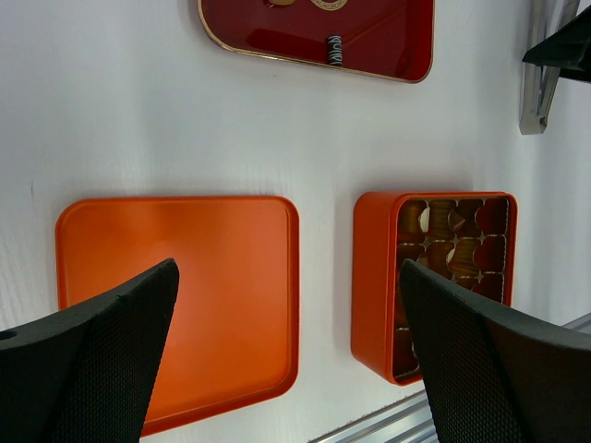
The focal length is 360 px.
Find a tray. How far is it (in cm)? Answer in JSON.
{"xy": [386, 34], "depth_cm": 36.1}
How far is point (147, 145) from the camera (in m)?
0.269
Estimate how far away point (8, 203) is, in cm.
23.3
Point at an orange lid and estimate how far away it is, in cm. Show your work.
Pixel: (231, 351)
Edges: (176, 198), (181, 424)
Size in pixels = sqrt((181 - 176)**2 + (424 - 198)**2) = 226 px
Real size ~ 18.7 cm
Depth = focal length * real size / size in pixels = 360 * 18.7 / 226 = 29.8 cm
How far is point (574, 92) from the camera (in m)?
0.537
